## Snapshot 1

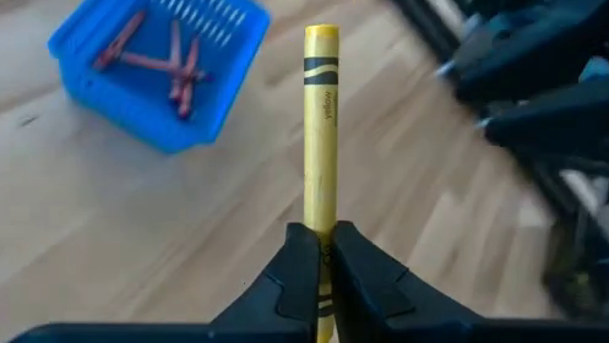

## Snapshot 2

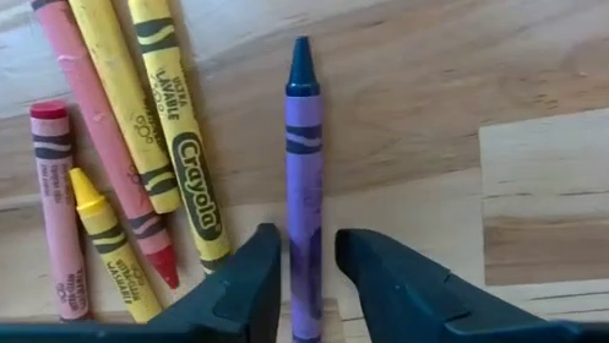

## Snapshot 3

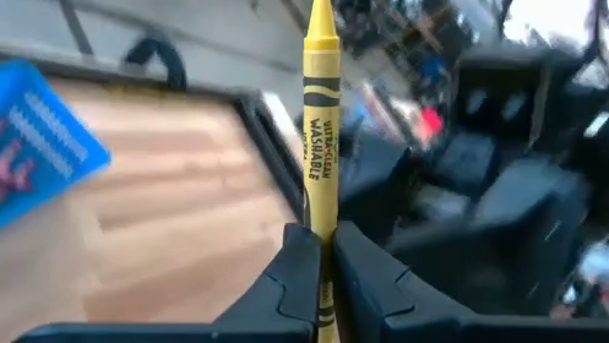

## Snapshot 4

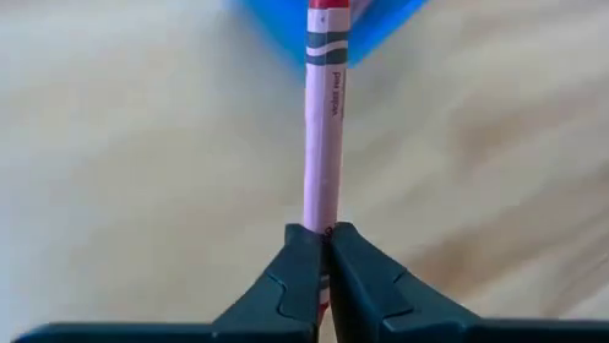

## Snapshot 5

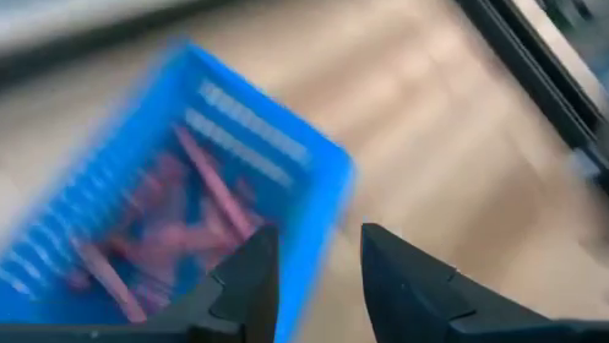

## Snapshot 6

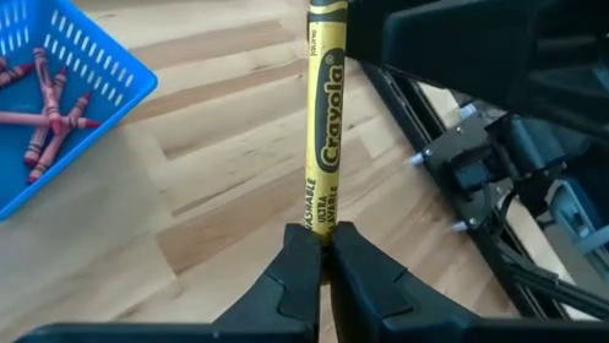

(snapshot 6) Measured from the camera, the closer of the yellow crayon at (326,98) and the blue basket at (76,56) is the yellow crayon.
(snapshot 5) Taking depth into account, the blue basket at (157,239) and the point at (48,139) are 8.0 centimeters apart.
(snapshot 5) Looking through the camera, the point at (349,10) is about 37.0 centimeters away.
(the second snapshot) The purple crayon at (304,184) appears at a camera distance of 9.3 centimeters.
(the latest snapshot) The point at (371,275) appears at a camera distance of 7.5 centimeters.
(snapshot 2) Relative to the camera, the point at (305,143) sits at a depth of 8.9 centimeters.
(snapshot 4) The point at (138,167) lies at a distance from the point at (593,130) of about 38.4 centimeters.
